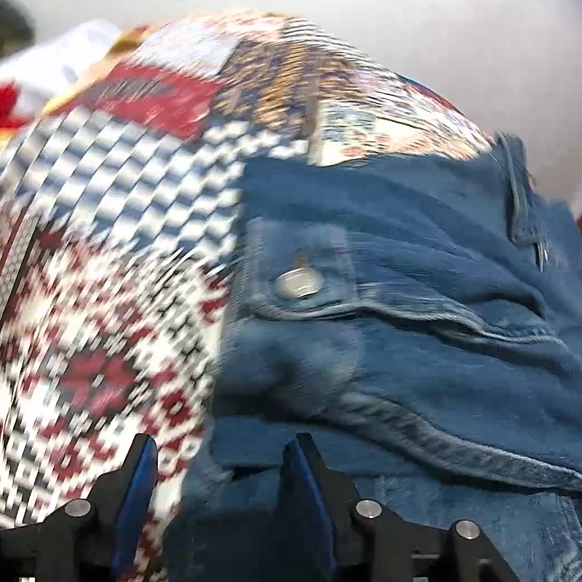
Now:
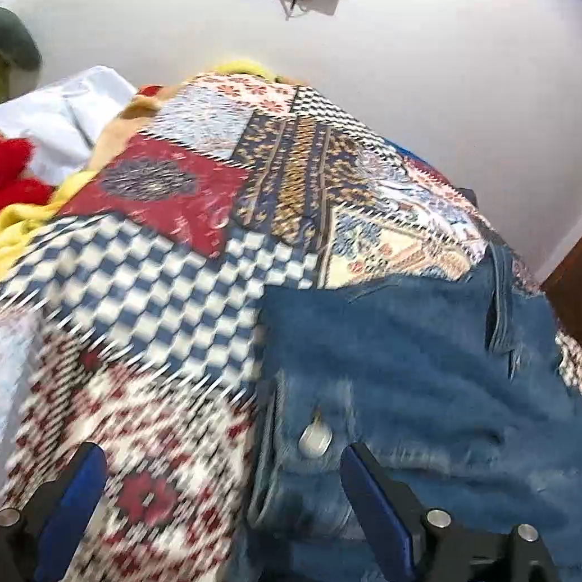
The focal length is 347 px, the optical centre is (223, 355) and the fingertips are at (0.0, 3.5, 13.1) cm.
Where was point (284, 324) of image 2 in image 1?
[263, 182]
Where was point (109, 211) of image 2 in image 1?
[78, 106]
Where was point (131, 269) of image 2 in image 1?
[99, 152]
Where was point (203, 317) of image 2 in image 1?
[178, 197]
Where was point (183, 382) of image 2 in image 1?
[152, 257]
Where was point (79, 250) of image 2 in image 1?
[44, 138]
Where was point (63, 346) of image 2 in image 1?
[20, 226]
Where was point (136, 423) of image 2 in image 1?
[93, 298]
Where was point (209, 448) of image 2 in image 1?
[176, 320]
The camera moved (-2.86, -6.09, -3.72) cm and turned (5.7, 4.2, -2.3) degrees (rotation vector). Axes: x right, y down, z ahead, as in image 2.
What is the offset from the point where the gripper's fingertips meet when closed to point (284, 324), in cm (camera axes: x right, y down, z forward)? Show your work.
Same point in image 1: (263, 182)
Lens distortion: too large to triangulate
Depth by eye ≈ 23.8 cm
Right of the camera = (x − centre x) × depth / focal length = (284 − 223) × 23.8 / 347 = 4.2 cm
Down from the camera = (y − centre y) × depth / focal length = (324 − 355) × 23.8 / 347 = -2.1 cm
Offset = (right, down, depth) − fingertips = (4.2, -2.1, 23.8) − (0.0, 3.5, 13.1) = (4.2, -5.6, 10.7) cm
Is that point where the fingertips would close? no
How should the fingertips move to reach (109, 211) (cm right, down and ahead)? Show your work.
Same point in image 1: (78, 106)
Lens distortion: too large to triangulate
Depth by eye ≈ 24.9 cm
Right of the camera ≈ -9.1 cm
Down from the camera ≈ -11.5 cm
Offset = (right, down, depth) − fingertips = (-9.1, -11.5, 24.9) − (0.0, 3.5, 13.1) = (-9.1, -15.0, 11.8) cm
Is that point where the fingertips would close? no
